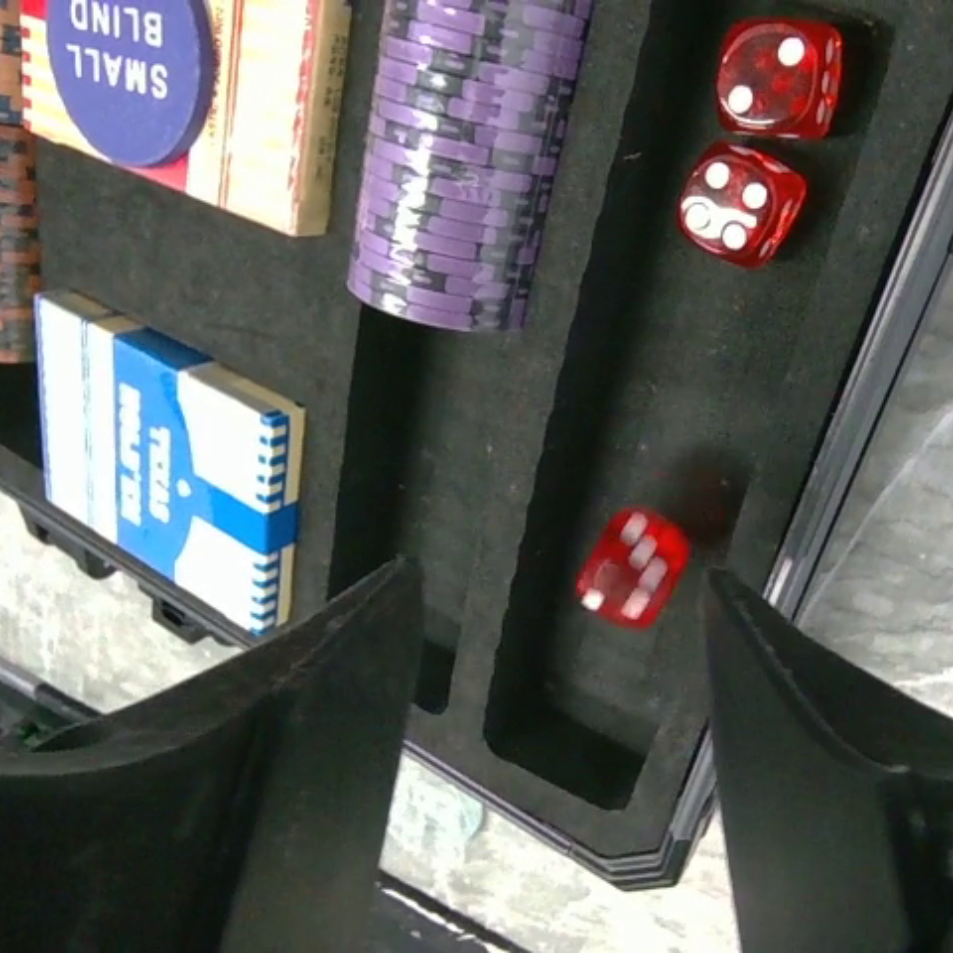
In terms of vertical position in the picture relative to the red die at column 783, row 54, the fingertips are further down.
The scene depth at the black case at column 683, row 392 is 18.5 cm.
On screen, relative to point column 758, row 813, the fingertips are higher.
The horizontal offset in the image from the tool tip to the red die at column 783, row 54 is 3.7 cm to the right.
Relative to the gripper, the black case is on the right.
